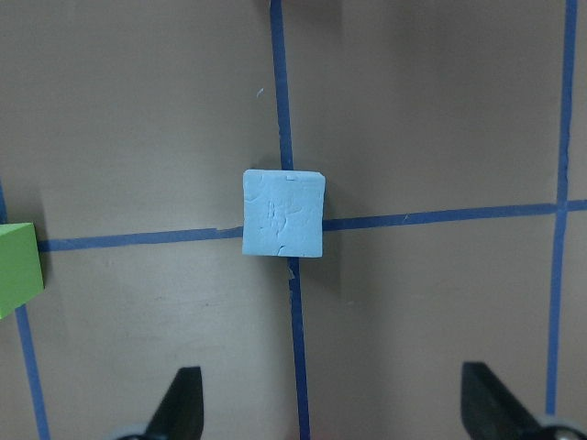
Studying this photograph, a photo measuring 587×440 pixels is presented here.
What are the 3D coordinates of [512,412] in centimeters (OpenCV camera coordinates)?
(5.7, 5.0, 11.2)

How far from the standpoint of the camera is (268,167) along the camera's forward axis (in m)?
0.361

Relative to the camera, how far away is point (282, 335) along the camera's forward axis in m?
0.390

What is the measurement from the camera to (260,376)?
0.396 m

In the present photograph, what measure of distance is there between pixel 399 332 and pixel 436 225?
104 mm

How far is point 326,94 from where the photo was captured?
0.352 meters

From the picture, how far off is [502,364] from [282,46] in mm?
352

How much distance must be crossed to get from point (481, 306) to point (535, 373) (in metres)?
0.091

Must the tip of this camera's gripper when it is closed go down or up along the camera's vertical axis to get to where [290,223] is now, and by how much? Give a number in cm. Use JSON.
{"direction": "up", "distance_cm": 5.6}

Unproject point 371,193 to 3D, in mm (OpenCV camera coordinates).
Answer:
(65, -24, 369)

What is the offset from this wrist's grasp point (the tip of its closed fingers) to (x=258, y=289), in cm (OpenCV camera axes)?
(-4.6, 0.3, 22.0)

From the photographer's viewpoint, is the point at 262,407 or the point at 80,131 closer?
the point at 80,131

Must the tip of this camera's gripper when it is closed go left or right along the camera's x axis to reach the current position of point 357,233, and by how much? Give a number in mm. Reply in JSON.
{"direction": "right", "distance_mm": 42}

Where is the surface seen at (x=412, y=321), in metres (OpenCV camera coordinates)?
(0.107, 0.092, 0.393)

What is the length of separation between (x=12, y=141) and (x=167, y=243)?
0.488ft

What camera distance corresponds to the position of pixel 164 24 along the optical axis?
336 millimetres

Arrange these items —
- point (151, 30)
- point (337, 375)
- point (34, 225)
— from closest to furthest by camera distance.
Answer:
point (151, 30), point (34, 225), point (337, 375)

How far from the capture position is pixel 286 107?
1.155 feet

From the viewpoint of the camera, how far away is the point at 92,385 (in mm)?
390

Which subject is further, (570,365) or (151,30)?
(570,365)

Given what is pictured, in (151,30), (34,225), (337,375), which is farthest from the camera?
(337,375)

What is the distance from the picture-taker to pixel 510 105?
1.180 feet

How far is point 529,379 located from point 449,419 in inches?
3.38

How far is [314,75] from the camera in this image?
0.348 m

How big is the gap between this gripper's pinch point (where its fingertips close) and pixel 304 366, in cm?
24.9

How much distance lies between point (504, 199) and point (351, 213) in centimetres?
13.6
